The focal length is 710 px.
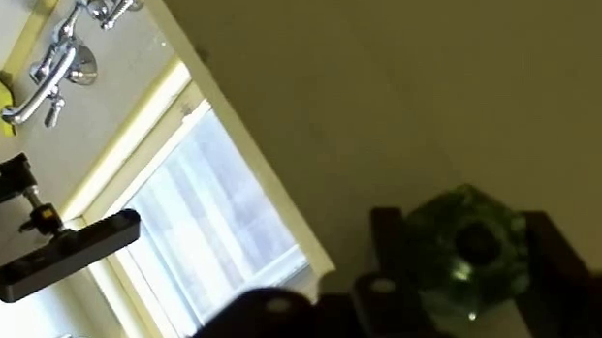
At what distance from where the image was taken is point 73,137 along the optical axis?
1.209m

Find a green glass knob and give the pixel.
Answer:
(471, 283)

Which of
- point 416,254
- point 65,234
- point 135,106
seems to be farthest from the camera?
point 135,106

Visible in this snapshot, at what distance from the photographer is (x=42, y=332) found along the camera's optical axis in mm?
1401

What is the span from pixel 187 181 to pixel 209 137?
0.104 m

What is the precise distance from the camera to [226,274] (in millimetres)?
1184

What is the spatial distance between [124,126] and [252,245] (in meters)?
0.270

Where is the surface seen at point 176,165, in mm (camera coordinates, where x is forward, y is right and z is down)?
(1199, -206, -6)

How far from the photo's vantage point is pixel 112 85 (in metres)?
1.116

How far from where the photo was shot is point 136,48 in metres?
1.063

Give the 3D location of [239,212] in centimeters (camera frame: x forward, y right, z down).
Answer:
(113.1, -9.6, 6.9)

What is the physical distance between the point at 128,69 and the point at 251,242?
0.326 meters

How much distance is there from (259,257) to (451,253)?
992 millimetres

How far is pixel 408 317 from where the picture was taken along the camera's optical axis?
0.116 metres

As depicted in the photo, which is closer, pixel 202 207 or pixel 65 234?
pixel 65 234

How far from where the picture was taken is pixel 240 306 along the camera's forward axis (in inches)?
4.67

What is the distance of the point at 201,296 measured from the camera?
1.238 m
